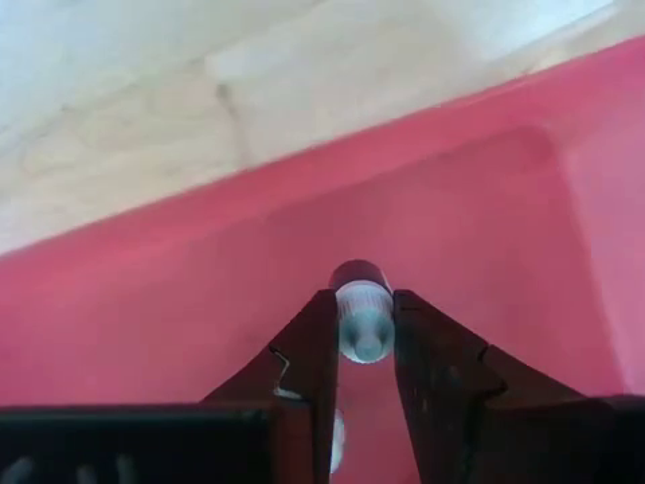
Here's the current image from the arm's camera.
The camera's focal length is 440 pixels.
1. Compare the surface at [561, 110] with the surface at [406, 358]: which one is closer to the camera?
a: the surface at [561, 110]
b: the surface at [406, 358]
b
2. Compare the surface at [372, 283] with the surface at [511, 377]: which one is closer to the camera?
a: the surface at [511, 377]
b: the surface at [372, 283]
a
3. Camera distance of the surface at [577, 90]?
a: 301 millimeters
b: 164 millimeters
b
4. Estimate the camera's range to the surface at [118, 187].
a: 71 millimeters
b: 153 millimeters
b
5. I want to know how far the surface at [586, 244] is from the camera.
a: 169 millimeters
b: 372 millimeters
a
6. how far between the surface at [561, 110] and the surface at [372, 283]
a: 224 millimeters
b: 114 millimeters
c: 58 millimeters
b
